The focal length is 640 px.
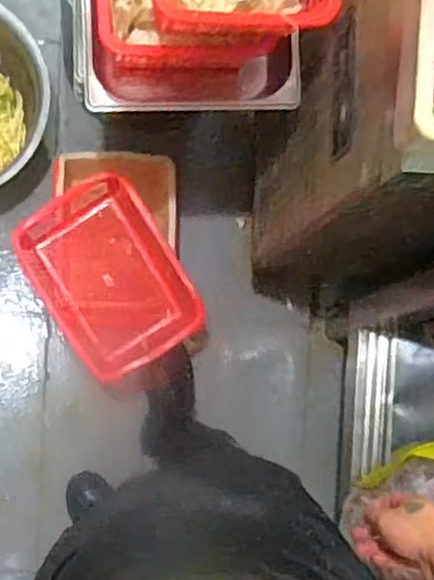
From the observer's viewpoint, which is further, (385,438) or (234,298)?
(234,298)

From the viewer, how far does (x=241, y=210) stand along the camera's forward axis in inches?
61.72

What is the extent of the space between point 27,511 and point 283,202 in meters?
0.846

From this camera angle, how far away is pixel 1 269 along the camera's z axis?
141.6cm

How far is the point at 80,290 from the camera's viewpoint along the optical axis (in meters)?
1.372

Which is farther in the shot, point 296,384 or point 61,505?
point 296,384

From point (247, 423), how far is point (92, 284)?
1.737ft

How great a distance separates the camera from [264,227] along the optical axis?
1.337 metres

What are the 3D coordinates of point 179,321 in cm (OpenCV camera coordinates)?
(-7.9, 6.8, 133.8)

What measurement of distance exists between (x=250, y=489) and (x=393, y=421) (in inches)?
27.08

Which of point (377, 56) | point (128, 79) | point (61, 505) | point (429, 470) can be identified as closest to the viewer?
point (377, 56)

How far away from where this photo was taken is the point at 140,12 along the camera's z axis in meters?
1.017

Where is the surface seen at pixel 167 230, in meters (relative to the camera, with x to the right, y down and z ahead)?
(-0.114, -0.123, 1.447)

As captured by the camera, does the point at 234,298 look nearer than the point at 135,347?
No

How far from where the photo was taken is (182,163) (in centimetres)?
156.4

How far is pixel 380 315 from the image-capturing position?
1.412 meters

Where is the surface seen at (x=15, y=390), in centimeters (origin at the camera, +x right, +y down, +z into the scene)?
(-45.4, 22.1, 138.5)

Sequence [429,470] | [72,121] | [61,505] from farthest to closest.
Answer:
[72,121] > [61,505] > [429,470]

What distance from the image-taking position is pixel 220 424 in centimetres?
160.7

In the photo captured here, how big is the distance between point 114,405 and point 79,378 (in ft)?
0.336

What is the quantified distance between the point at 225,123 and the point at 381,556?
1.051 metres

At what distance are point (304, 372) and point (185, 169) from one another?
1.785 feet

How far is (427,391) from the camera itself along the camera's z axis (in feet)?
4.399
